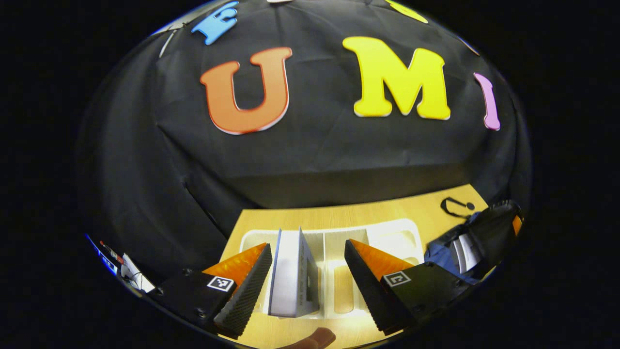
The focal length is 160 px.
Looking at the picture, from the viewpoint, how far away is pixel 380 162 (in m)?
0.434

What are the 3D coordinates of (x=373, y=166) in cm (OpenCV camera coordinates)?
(20.0, -3.3, 44.4)

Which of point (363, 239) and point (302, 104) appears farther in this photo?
point (302, 104)

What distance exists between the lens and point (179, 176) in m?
0.481

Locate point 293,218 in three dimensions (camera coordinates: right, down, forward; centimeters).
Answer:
(-5.6, 17.3, 53.0)

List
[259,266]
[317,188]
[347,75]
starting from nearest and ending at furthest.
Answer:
1. [259,266]
2. [347,75]
3. [317,188]

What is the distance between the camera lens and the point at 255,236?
0.876ft

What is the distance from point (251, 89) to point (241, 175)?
0.315 metres

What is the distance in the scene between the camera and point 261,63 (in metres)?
0.298

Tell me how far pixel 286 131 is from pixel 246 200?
13.92 inches

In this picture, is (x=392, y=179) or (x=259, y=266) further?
(x=392, y=179)

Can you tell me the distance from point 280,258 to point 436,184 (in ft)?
2.121

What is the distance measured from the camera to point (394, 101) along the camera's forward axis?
0.332 m

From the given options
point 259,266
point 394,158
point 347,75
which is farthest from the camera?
point 394,158

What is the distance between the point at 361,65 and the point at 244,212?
27.85 inches

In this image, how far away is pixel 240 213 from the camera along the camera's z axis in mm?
610

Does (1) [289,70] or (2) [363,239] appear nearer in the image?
(2) [363,239]

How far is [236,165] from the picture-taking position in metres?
0.466

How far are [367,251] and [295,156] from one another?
0.371 meters

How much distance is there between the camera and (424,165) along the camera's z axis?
42.3 cm

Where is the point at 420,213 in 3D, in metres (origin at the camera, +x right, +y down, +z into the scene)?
(0.407, 0.152, 0.439)

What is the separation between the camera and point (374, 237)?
229mm

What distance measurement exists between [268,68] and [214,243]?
895mm
